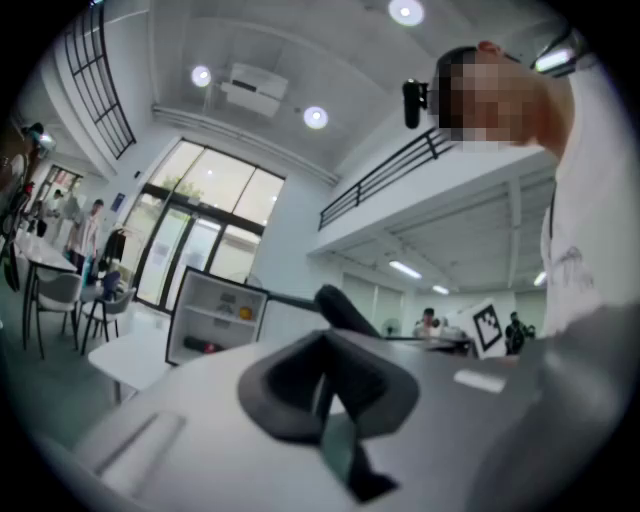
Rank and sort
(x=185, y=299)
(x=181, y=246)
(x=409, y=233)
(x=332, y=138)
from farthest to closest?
1. (x=332, y=138)
2. (x=181, y=246)
3. (x=409, y=233)
4. (x=185, y=299)

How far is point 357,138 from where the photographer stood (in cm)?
341.1

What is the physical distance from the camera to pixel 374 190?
2355mm

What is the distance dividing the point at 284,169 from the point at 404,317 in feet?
21.578

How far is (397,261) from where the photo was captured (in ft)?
9.433

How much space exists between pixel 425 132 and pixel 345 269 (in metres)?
3.504

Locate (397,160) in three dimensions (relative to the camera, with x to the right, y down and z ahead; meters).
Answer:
(1.194, -1.496, 1.973)

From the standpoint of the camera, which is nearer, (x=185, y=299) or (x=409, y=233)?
(x=185, y=299)

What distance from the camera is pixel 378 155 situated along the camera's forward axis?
266.7cm

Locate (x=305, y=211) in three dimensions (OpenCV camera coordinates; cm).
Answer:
(-41.8, -120.7, 395.6)

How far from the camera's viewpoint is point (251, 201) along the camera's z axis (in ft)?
11.789

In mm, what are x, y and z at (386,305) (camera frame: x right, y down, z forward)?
(2268, 1716, 4841)

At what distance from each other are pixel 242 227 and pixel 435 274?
4965 mm

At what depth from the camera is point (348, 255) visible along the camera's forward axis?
13.103 feet

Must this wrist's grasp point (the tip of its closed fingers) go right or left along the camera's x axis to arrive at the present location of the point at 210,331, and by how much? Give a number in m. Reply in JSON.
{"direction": "left", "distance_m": 0.609}

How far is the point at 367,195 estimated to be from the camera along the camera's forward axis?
249.1cm

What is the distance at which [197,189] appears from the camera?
114.82 inches

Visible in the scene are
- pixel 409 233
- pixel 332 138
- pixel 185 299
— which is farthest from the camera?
pixel 332 138

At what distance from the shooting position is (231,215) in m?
3.278

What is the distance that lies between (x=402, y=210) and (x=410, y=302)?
491.5cm

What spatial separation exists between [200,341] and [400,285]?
5808 millimetres

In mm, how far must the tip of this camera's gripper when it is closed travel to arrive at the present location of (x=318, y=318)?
352

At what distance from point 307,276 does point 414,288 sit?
4395 mm

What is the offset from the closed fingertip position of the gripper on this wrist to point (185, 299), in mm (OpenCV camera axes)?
(-618, 142, 419)

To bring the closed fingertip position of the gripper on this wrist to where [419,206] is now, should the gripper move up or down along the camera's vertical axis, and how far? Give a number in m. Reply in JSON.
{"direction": "up", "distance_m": 0.583}

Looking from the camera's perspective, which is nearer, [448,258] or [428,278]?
[448,258]

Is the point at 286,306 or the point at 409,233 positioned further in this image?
the point at 409,233
